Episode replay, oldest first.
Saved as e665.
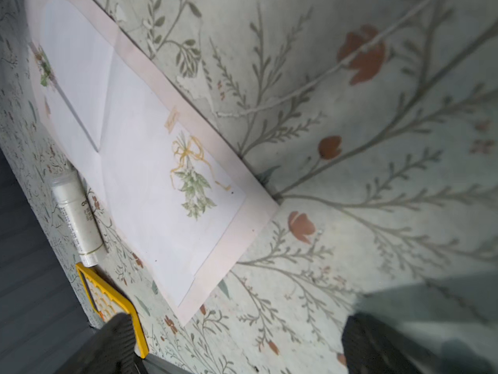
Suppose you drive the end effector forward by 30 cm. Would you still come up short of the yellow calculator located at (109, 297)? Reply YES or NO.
NO

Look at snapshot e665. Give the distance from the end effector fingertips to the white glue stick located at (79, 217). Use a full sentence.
From the end effector fingertips to the white glue stick located at (79, 217) it is 24.6 cm.

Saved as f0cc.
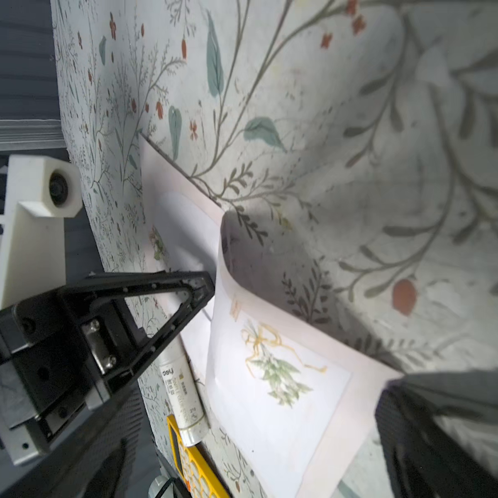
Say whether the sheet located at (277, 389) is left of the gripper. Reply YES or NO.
NO

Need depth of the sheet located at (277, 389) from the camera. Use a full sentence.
Measured from the camera, the sheet located at (277, 389) is 14.2 cm away.

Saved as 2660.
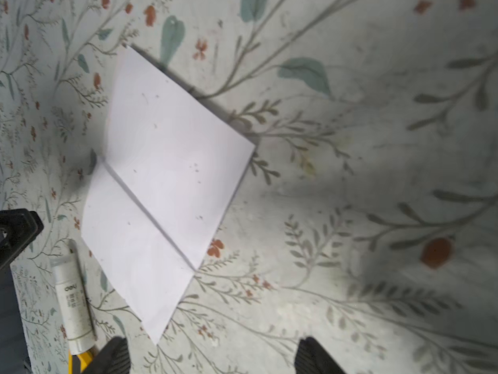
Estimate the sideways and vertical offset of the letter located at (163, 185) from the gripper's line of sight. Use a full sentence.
For the TCP to aim directly at the letter located at (163, 185), the required in-plane correction is 3.1 cm to the left and 1.4 cm up.

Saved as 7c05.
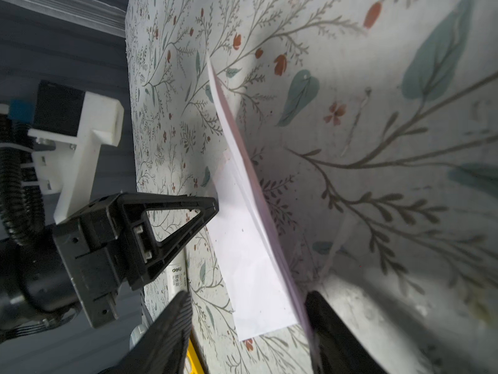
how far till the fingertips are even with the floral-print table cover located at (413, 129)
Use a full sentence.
In the pointing direction, the distance still to close between the jaws and the floral-print table cover located at (413, 129) is 1.5 cm.

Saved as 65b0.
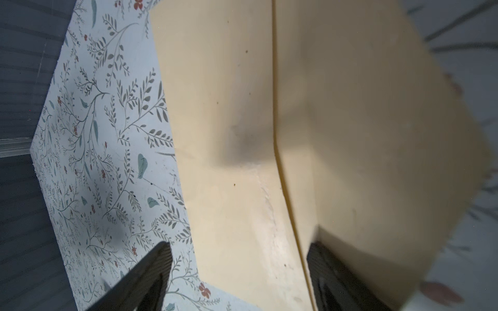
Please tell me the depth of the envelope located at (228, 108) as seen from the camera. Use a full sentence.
The range from the camera to the envelope located at (228, 108) is 11.4 cm.

